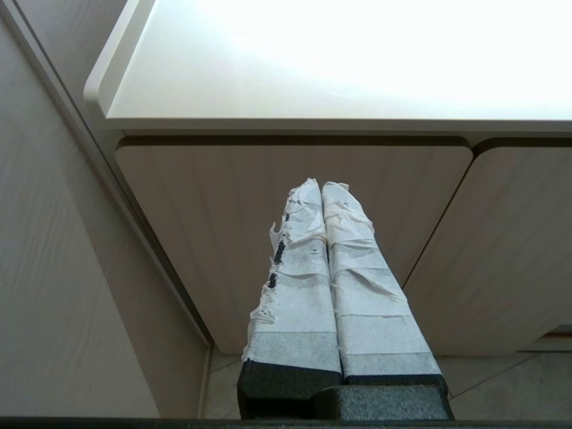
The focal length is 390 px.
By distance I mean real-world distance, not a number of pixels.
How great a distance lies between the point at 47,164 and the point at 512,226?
1.972 ft

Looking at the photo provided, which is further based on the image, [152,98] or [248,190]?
[248,190]

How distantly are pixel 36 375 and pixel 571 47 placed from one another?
2.357ft

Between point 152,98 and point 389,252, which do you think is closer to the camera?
point 152,98

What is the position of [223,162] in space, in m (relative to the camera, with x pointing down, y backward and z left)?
(-0.061, -0.452, 0.073)

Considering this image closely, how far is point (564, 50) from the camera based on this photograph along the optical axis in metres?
0.470

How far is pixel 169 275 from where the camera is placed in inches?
29.91

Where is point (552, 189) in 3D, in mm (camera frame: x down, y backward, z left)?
(-32, -483, -337)

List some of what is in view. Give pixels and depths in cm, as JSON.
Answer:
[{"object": "cabinet doors", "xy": [241, 226], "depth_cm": 56.2}]

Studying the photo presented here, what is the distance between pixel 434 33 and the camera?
490 millimetres

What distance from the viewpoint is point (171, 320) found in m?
0.817

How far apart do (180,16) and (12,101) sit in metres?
0.243

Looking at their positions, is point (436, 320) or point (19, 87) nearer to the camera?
point (19, 87)

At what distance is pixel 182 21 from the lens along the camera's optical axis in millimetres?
503

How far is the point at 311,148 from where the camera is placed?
0.431 m

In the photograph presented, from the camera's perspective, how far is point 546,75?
0.441m

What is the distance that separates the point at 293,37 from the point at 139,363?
22.16 inches

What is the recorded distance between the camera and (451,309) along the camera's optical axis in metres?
0.815
